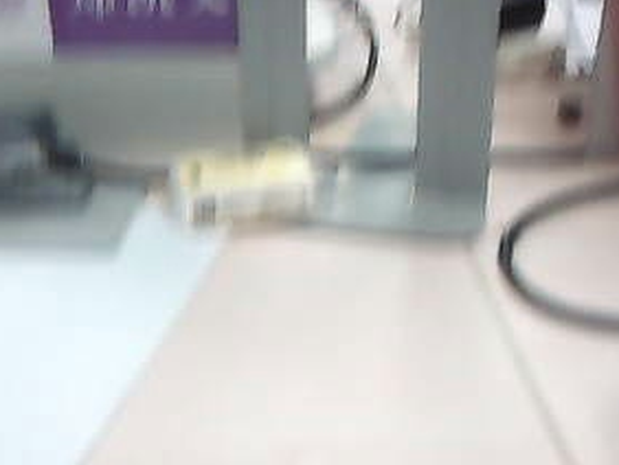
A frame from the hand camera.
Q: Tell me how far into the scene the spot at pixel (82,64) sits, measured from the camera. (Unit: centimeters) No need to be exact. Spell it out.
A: Sixty centimetres
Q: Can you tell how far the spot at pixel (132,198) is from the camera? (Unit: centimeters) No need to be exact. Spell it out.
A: Fifty-nine centimetres
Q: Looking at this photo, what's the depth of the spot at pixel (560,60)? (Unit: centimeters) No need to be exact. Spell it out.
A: Eighty centimetres
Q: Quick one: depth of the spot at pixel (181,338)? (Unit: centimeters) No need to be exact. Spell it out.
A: Forty-six centimetres
